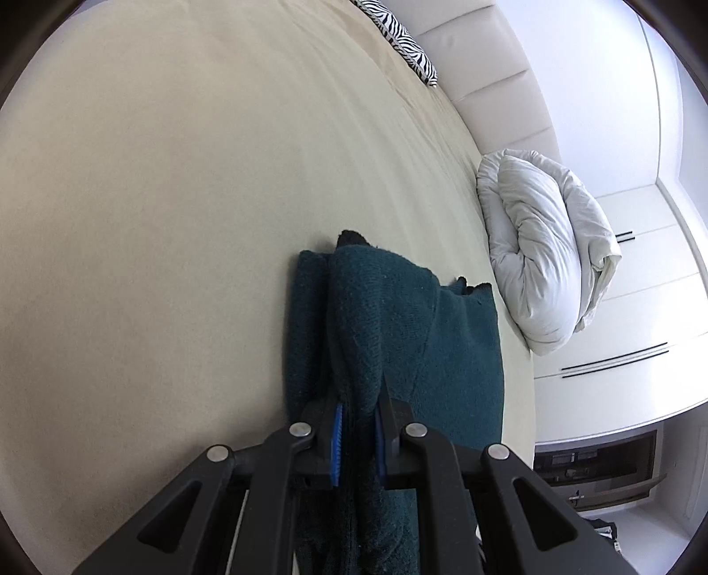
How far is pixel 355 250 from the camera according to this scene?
0.134 metres

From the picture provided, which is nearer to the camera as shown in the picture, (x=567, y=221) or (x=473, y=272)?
(x=473, y=272)

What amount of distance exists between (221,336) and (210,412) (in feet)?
0.094

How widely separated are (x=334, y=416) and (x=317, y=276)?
67 mm

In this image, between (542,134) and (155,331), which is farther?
(542,134)

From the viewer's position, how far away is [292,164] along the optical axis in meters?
0.138

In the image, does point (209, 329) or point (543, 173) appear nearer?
point (209, 329)

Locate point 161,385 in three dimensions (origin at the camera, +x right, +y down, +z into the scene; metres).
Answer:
(-0.063, 0.026, 0.070)

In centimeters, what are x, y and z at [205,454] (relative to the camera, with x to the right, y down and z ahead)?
(-4.3, 4.3, 6.2)

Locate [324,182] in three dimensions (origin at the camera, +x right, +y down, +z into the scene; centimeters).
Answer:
(-1.8, -7.8, 15.7)

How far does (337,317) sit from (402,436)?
0.058m

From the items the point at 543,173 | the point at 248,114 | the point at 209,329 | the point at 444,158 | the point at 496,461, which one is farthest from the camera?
the point at 543,173

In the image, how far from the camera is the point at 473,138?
1295 mm

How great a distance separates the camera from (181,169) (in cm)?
8.6

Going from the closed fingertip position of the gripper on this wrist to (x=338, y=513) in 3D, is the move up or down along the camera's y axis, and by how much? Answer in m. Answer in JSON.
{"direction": "down", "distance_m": 0.046}

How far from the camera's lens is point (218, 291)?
94mm

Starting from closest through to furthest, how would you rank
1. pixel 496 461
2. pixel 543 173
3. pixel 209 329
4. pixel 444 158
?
pixel 496 461, pixel 209 329, pixel 444 158, pixel 543 173

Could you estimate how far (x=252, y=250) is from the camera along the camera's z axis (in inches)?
4.30

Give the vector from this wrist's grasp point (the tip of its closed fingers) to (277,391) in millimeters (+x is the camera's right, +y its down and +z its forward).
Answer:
(-31, 0, -25)

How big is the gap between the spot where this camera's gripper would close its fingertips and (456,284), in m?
0.214

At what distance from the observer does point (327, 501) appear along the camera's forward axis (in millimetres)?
87

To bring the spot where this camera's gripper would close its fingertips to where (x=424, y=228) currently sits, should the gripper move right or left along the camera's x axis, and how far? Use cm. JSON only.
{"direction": "right", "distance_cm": 7.4}

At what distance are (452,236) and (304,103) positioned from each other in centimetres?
27.3

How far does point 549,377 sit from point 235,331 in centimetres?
224.4

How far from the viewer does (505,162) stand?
0.634 m

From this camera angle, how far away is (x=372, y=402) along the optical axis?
3.81 inches

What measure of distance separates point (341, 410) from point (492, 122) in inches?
69.24
